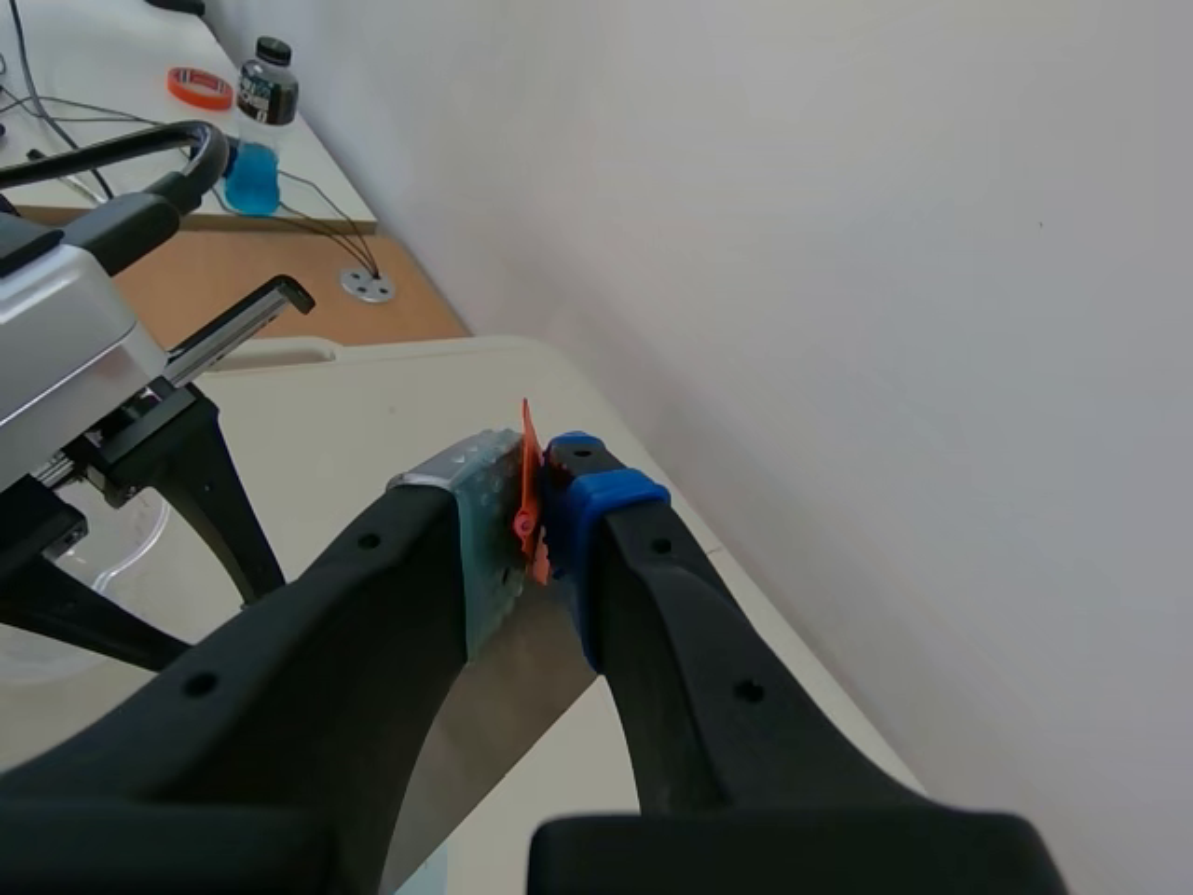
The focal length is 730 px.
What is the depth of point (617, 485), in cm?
10.7
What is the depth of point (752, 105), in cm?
65.7
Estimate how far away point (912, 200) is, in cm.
57.5
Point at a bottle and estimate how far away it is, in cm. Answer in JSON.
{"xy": [267, 92], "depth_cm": 87.7}
